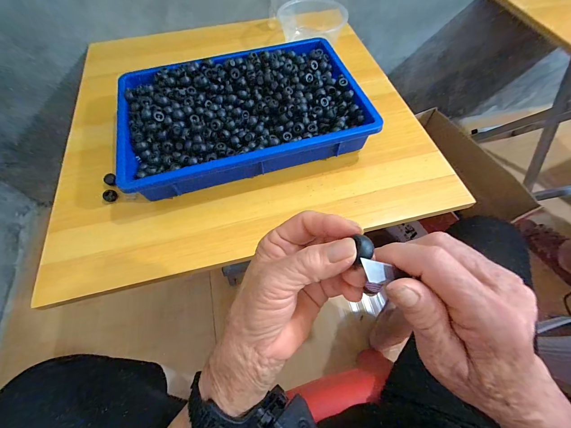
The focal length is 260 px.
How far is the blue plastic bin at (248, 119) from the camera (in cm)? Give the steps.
Opposite edges: (115, 166), (379, 112)
Actual span ≈ 43.4 cm
Span in the image = √((379 - 115)² + (166 - 112)²) = 269 px
Distance from the camera = focal length · actual span / span in the image = 260 · 43.4 / 269 = 41.9 cm
